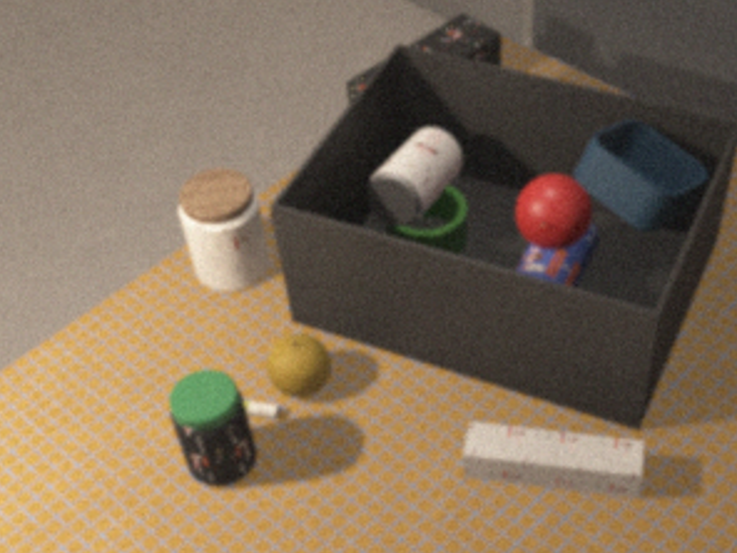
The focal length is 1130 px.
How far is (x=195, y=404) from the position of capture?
105.0 centimetres

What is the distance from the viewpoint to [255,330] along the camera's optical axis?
4.131 feet

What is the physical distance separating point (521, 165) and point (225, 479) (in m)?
0.530

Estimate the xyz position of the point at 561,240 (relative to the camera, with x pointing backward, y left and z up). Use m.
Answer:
(-1.168, -0.200, 0.037)

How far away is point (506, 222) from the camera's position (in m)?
1.347

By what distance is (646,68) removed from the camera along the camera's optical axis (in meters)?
1.592

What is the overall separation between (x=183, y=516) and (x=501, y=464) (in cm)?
31.3

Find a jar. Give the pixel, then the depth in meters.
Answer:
(225, 230), 1.235 meters

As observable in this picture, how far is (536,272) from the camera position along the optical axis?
118.9 centimetres

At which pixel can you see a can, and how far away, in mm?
(414, 178), 1222 mm

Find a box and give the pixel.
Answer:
[553, 459]

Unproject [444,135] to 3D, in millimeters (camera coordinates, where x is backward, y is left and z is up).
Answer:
(-1293, -86, 158)

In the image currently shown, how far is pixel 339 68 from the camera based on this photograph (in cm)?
282.6

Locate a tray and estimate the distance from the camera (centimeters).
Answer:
[651,165], 123.0 centimeters

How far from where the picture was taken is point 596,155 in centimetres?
115.5

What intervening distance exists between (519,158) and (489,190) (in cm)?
6.1

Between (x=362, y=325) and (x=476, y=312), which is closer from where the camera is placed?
(x=476, y=312)

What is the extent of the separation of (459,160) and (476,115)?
0.072 m

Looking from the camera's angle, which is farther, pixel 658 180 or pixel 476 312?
pixel 658 180

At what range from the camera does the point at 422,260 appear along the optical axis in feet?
3.590
